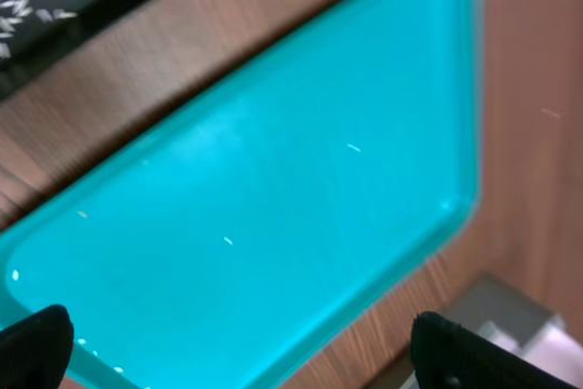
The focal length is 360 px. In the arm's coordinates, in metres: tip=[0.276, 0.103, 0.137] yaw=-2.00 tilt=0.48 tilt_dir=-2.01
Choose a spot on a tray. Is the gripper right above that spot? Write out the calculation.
Tray: at (213, 252)
Where the gripper would land: (129, 156)
Gap right in the image ≈ 0.054 m
Gap up in the image ≈ -0.087 m
Image right, in the arm's axes = (cos(yaw), sin(yaw)) = (cos(-2.00), sin(-2.00)) = (-0.416, -0.909)
Image up, in the arm's axes = (-sin(yaw), cos(yaw)) = (0.909, -0.416)
Move = gap right * image right + gap up * image up = 0.054 * (-0.416, -0.909) + (-0.087) * (0.909, -0.416) = (-0.102, -0.013) m
Goal = tip + move = (0.276, 0.103) + (-0.102, -0.013) = (0.174, 0.090) m
Length of the move = sqrt((-0.102)^2 + (-0.013)^2) = 0.103 m
Lined up (within 0.02 m)? 0.103 >= 0.02, so no
